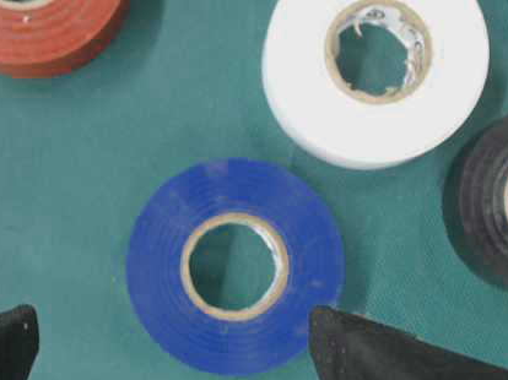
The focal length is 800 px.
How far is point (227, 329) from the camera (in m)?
0.27
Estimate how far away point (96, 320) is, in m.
0.29
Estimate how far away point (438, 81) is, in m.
0.26
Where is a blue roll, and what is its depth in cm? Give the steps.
Location: (258, 195)
Opposite edges: (172, 353), (295, 177)
Size in pixels = sqrt((295 - 172)**2 + (353 - 177)**2) = 215 px
Real size ~ 7.2 cm
Distance from the camera = focal length * real size / size in pixels = 800 * 7.2 / 215 = 26.8 cm
